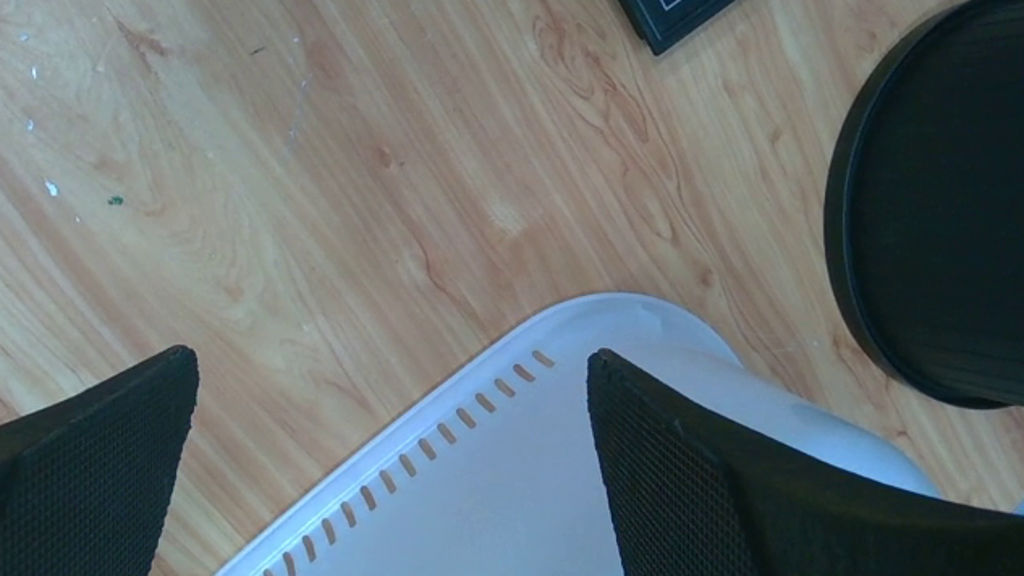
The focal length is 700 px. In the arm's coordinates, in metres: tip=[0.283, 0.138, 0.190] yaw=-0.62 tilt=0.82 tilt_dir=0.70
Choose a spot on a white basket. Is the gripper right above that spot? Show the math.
White basket: at (440, 559)
Going straight down, the gripper lands at: (305, 285)
Error right in the image ≈ 0.045 m
Error up in the image ≈ -0.102 m
Image right, in the arm's axes = (cos(yaw), sin(yaw)) = (cos(-0.62), sin(-0.62)) = (0.814, -0.581)
Image up, in the arm's axes = (-sin(yaw), cos(yaw)) = (0.581, 0.814)
Move = error right * image right + error up * image up = 0.045 * (0.814, -0.581) + (-0.102) * (0.581, 0.814) = (-0.023, -0.109) m
Target = tip + move = (0.283, 0.138) + (-0.023, -0.109) = (0.260, 0.029) m
Length of the move = sqrt((-0.023)^2 + (-0.109)^2) = 0.111 m
Lined up (within 0.02 m)? 0.111 >= 0.02, so no
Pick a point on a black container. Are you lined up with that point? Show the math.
Black container: at (969, 173)
Going straight down, the gripper lands at: (305, 285)
Error right in the image ≈ 0.299 m
Error up in the image ≈ 0.051 m
Image right, in the arm's axes = (cos(yaw), sin(yaw)) = (cos(-0.62), sin(-0.62)) = (0.814, -0.581)
Image up, in the arm's axes = (-sin(yaw), cos(yaw)) = (0.581, 0.814)
Move = error right * image right + error up * image up = 0.299 * (0.814, -0.581) + 0.051 * (0.581, 0.814) = (0.273, -0.132) m
Target = tip + move = (0.283, 0.138) + (0.273, -0.132) = (0.556, 0.006) m
Length of the move = sqrt(0.273^2 + (-0.132)^2) = 0.303 m
Lined up (within 0.02 m)? 0.303 >= 0.02, so no
